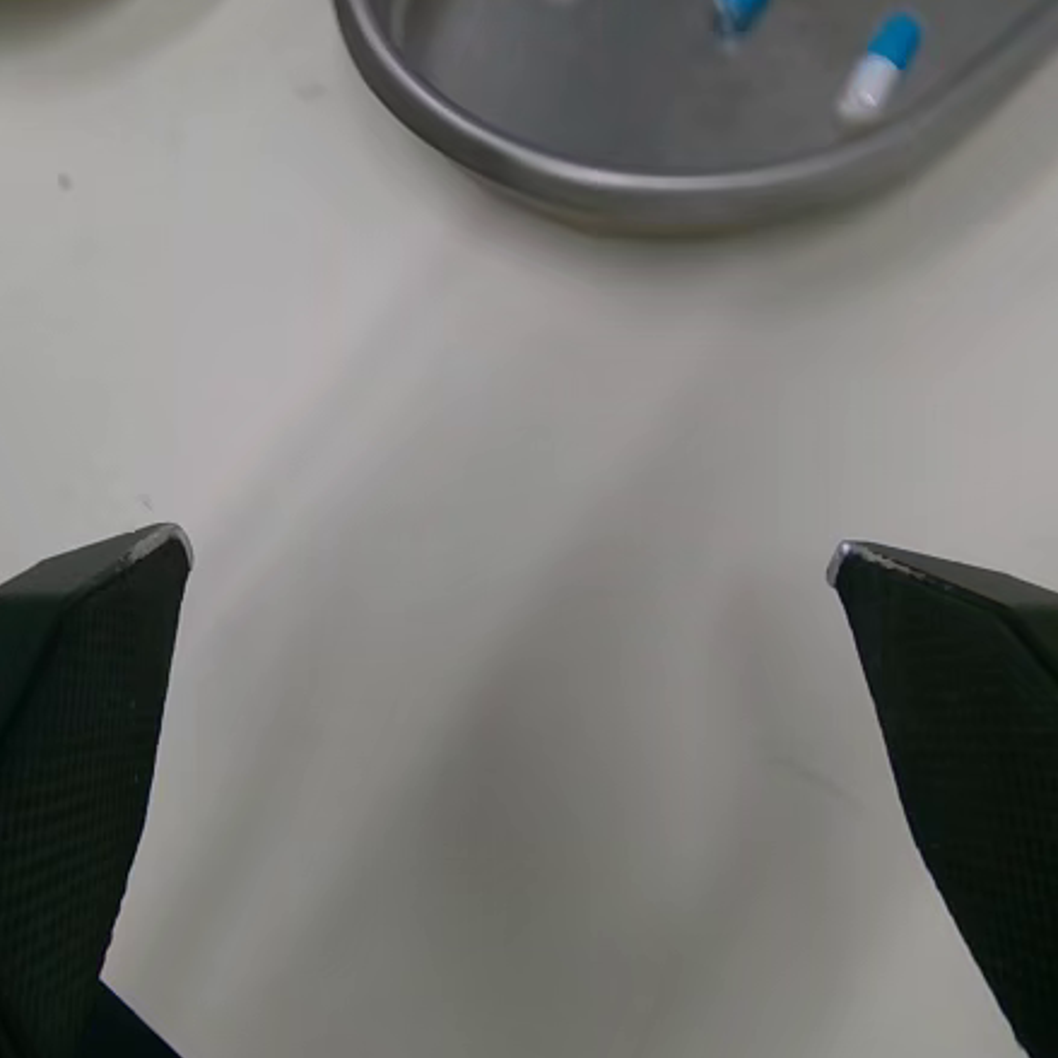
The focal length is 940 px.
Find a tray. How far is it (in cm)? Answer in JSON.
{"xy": [591, 95], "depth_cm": 16.5}
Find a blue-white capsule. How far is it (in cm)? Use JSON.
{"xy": [873, 83], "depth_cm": 15.4}
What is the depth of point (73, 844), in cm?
7.0
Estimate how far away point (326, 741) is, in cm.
14.6
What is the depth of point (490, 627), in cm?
14.7
